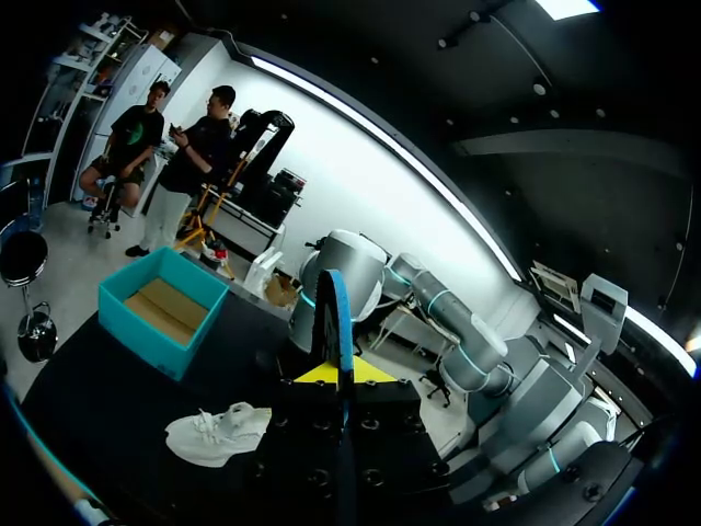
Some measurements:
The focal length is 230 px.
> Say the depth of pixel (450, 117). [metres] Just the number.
2.41
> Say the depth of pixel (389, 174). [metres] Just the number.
3.07
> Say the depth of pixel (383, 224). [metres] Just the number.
3.29
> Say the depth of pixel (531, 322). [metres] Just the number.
3.95
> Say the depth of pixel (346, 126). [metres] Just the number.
2.75
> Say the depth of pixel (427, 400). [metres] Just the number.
2.69
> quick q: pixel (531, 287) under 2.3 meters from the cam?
no
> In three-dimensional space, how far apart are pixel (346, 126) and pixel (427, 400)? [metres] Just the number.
3.93
